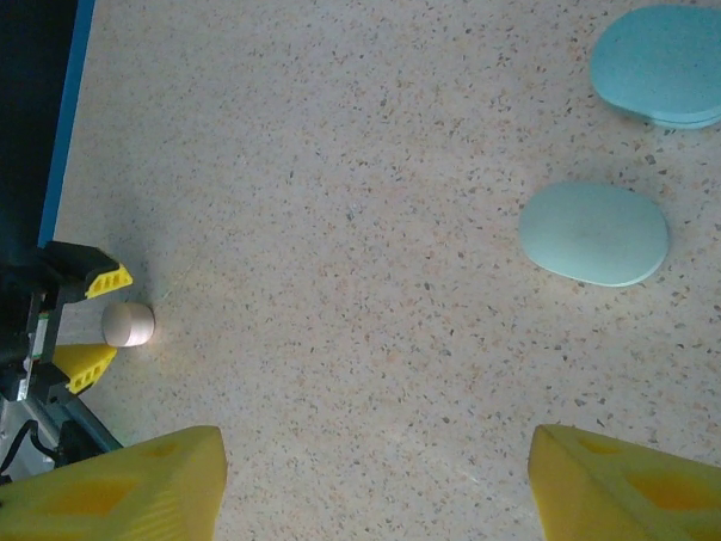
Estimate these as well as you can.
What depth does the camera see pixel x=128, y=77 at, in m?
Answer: 0.492 m
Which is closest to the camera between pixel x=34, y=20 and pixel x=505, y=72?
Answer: Pixel x=505, y=72
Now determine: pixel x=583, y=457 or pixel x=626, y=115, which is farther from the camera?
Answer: Pixel x=626, y=115
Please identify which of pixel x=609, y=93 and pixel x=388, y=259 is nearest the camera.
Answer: Pixel x=609, y=93
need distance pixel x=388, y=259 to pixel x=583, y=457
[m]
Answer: 0.213 m
